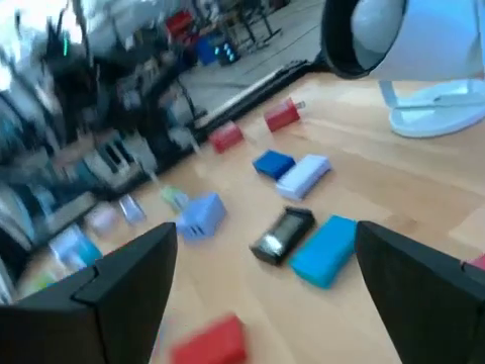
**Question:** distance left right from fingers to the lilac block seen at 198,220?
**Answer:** 5.9 centimeters to the left

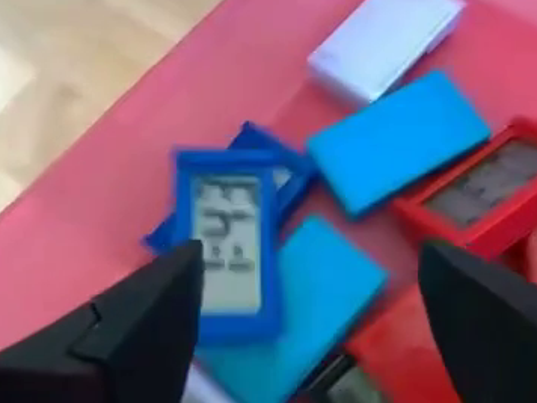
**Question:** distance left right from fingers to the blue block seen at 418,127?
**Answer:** 4.5 centimeters to the right

